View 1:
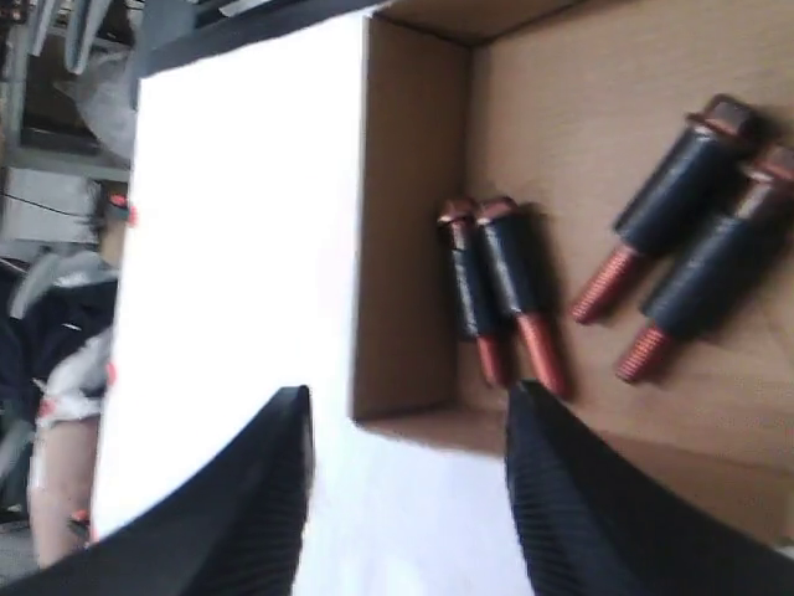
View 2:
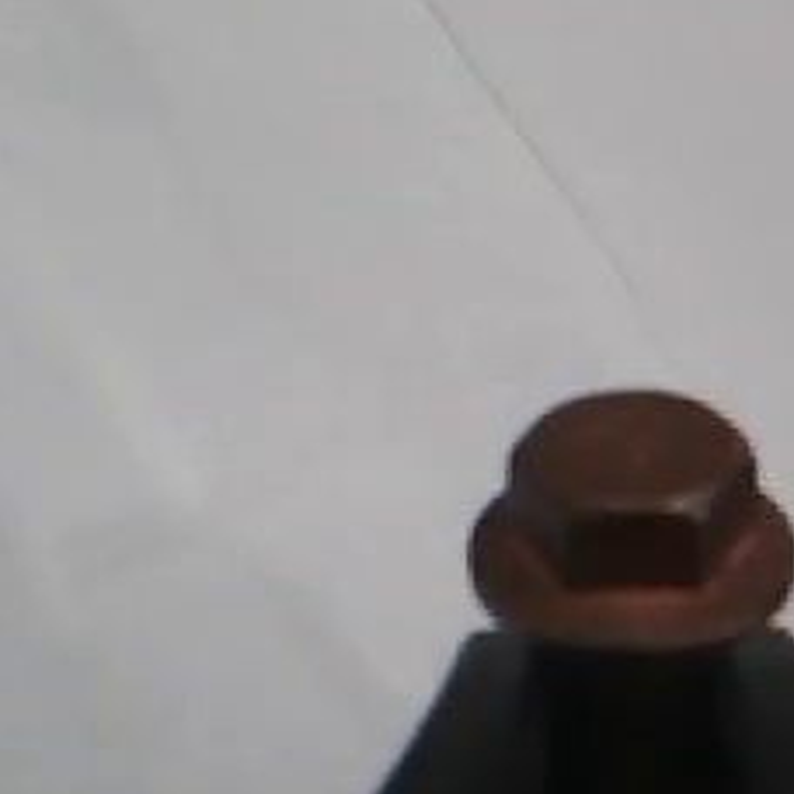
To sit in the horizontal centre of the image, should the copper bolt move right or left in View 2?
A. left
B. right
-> A.
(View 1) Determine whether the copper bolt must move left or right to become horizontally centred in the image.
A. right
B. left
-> B.
